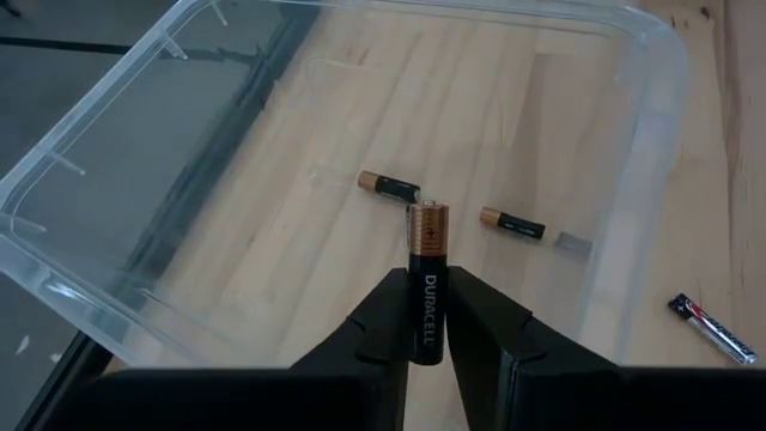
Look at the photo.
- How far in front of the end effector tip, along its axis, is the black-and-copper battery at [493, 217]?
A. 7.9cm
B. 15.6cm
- B
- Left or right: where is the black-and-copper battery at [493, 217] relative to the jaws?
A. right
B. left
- A
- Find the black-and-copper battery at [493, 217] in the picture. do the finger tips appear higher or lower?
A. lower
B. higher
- A
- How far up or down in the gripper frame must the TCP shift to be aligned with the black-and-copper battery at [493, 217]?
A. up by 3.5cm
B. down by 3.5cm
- B
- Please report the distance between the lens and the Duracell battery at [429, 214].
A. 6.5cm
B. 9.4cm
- B
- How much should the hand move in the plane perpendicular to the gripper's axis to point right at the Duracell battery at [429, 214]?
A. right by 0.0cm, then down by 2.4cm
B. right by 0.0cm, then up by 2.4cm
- B
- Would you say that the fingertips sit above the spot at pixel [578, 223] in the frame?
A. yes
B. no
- B
